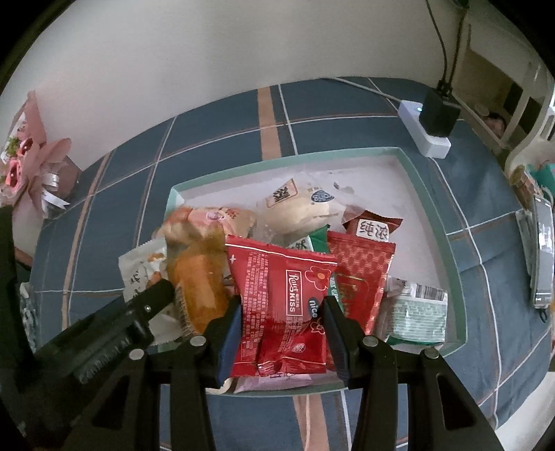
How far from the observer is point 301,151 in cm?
26.5

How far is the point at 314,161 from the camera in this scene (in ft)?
0.76

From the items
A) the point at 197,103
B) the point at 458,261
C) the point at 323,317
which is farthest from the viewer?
the point at 197,103

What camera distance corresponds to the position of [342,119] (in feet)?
0.93

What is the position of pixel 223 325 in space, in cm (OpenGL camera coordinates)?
(-2.5, -3.5, -8.7)

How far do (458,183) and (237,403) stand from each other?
379 millimetres

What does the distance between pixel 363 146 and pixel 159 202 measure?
0.30 m

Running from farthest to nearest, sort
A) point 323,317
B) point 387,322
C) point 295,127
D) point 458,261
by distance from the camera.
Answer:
point 295,127 > point 458,261 > point 387,322 > point 323,317

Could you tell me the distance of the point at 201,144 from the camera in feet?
1.01

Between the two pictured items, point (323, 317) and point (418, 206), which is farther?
point (418, 206)

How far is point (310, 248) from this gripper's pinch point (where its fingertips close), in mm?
47

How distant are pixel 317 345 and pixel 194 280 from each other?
0.306 ft

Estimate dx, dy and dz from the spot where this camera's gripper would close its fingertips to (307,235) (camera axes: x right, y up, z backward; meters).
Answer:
(0.019, 0.044, -0.033)

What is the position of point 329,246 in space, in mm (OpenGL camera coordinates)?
(37, -2, -164)

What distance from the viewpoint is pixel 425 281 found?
0.578ft

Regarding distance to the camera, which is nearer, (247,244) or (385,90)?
(247,244)

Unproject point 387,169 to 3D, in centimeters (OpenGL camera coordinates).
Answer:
(13.3, 9.4, -23.2)

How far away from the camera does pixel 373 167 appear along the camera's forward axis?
0.23 metres

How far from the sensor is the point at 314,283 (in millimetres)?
115

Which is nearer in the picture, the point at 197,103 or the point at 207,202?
the point at 207,202

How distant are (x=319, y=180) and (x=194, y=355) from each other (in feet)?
0.73

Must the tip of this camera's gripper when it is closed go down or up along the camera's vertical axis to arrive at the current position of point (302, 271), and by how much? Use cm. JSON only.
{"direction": "up", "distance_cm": 2.2}

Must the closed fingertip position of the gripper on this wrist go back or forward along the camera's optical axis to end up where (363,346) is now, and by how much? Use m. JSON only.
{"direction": "back", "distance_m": 0.059}

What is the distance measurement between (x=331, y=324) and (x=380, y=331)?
3.71 inches

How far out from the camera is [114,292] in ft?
0.75

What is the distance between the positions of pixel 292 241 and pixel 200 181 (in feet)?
0.49

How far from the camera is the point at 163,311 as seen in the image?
0.14 metres
